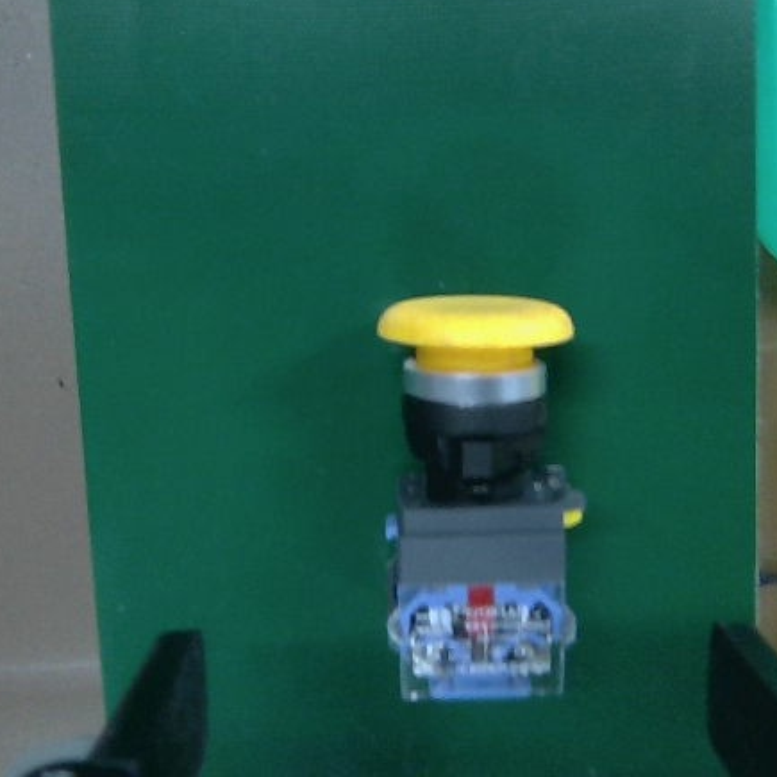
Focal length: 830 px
Tell me the gap between the fingertips and the yellow button at pixel (456, 331). Give it in inches. Number only. 2.5
